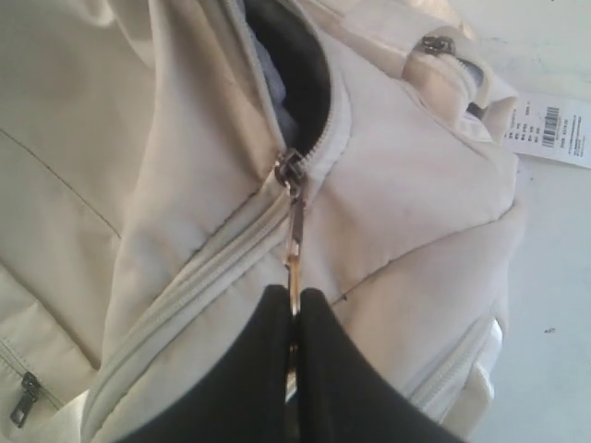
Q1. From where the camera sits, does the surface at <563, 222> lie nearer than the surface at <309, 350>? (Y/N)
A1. N.

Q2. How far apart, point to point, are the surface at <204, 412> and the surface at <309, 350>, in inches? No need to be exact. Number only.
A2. 1

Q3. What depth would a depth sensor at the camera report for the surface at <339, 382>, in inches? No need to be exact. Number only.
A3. 3

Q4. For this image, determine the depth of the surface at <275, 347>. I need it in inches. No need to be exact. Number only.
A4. 3

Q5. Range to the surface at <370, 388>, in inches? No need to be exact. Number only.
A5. 3

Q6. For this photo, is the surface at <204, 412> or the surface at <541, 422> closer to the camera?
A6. surface at <204, 412>

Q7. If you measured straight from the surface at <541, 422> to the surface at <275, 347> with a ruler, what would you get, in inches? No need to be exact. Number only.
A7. 12

